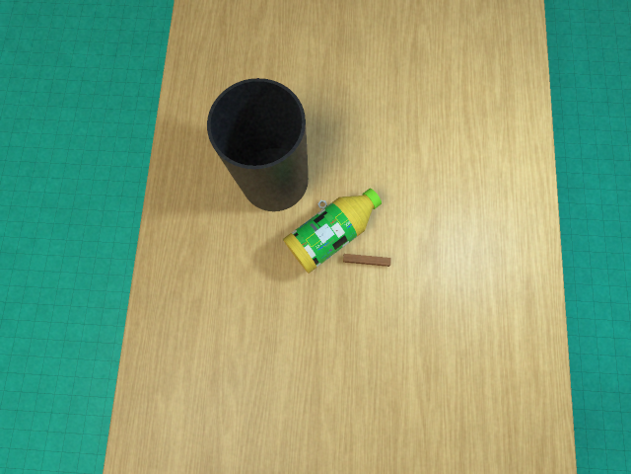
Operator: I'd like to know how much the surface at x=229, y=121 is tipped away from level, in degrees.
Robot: 89
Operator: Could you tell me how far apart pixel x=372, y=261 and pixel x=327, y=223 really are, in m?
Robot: 0.10
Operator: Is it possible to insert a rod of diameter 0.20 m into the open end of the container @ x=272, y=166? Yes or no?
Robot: no
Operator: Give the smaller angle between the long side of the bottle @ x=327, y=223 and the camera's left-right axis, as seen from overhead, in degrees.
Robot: 37
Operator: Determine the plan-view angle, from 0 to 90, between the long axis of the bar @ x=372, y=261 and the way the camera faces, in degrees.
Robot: 80
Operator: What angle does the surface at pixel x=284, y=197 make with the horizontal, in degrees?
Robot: 89
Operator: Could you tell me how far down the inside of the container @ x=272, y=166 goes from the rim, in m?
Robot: 0.18
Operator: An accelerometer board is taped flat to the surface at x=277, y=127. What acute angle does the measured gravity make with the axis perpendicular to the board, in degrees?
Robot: 89
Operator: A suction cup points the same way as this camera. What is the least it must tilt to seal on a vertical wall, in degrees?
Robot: 78
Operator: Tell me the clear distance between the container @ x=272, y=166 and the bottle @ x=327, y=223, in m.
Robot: 0.04
